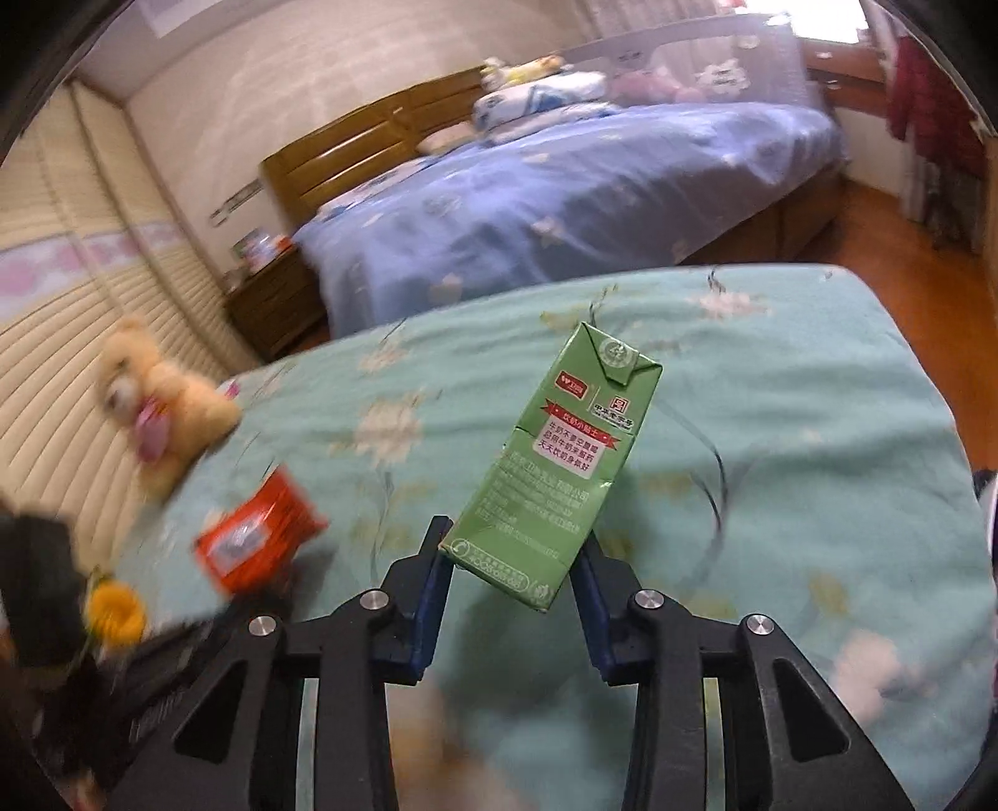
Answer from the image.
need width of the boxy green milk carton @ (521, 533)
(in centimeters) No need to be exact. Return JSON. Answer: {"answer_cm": 3}
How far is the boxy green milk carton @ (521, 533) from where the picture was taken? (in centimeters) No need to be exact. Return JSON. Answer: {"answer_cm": 9}
